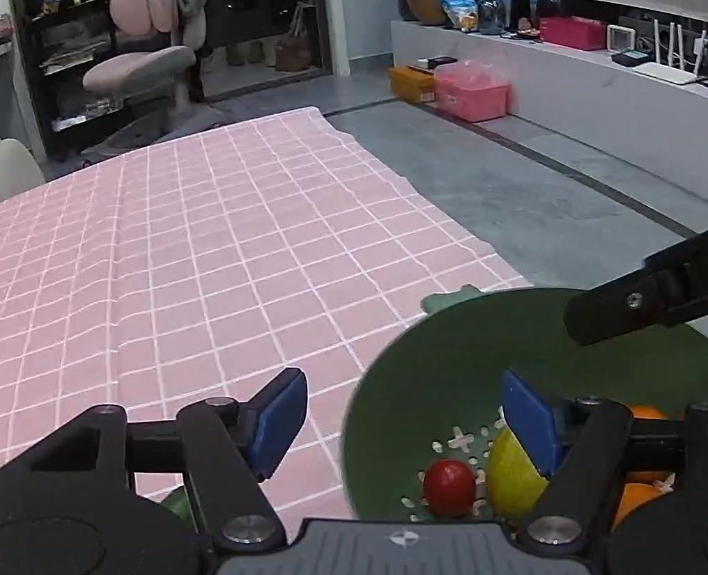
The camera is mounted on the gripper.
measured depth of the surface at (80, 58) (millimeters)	2105
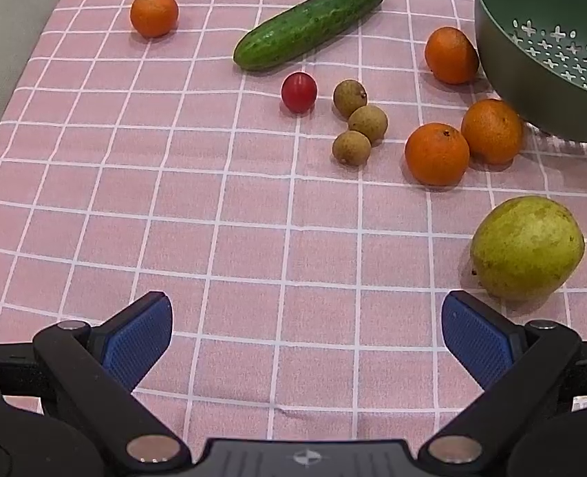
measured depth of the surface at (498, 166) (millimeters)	364
